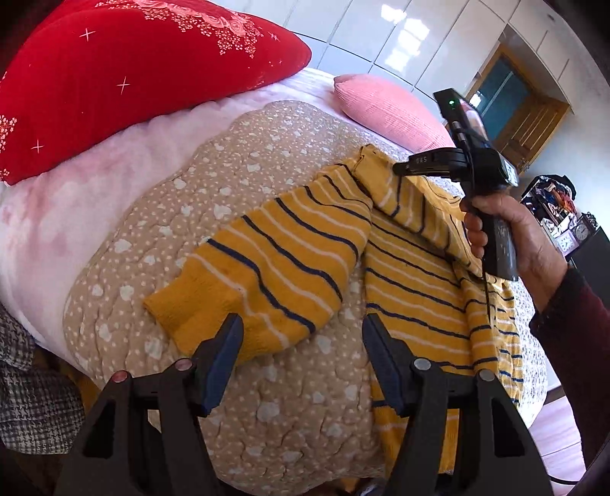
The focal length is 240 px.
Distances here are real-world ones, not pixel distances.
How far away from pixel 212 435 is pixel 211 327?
75 mm

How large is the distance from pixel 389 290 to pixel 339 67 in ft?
7.105

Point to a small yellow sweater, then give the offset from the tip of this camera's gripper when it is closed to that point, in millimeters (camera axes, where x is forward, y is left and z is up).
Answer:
(415, 282), offset (109, -126, 4)

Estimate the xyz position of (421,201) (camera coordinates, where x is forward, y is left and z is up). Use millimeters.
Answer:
(292, -167, 75)

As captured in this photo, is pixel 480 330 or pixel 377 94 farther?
pixel 377 94

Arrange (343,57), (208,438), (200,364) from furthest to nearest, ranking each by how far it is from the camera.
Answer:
1. (343,57)
2. (208,438)
3. (200,364)

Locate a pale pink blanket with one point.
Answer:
[76, 213]

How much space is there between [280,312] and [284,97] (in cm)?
55.8

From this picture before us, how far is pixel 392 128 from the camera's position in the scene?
532mm

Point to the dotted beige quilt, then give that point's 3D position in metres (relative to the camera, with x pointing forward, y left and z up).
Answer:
(236,179), at (0.241, 0.072, 0.083)

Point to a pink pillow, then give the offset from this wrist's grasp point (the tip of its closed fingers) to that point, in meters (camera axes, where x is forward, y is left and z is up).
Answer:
[385, 111], offset (0.362, -0.213, 0.404)

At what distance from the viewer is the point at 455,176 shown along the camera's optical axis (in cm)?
19.5

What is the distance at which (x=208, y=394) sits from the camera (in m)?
0.064

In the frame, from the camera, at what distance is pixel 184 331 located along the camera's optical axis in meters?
0.120

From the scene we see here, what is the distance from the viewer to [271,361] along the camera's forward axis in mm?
142

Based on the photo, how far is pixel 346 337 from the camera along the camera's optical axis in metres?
0.175

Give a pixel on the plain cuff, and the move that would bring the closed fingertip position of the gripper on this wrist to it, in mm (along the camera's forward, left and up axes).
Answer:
(183, 305), offset (-3, 73, 4)

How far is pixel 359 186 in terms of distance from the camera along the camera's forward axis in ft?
0.942

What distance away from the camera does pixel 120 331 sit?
110mm

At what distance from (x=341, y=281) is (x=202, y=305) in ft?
0.341

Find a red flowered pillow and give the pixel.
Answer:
[126, 76]

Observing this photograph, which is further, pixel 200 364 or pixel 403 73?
pixel 403 73

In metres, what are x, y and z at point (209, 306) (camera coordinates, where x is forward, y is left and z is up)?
(0.133, 0.057, -0.031)
